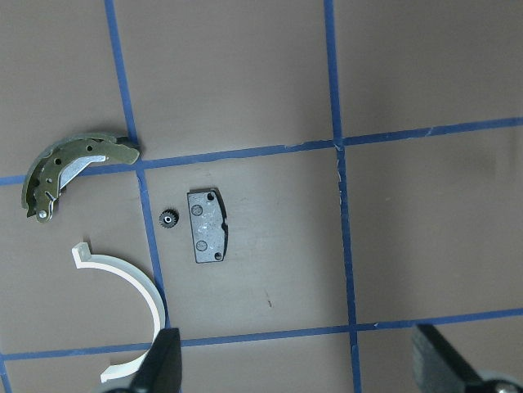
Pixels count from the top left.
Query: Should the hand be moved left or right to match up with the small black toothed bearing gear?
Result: I'm going with left.
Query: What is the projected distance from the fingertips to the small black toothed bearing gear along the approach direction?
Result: About 29.9cm, forward only.
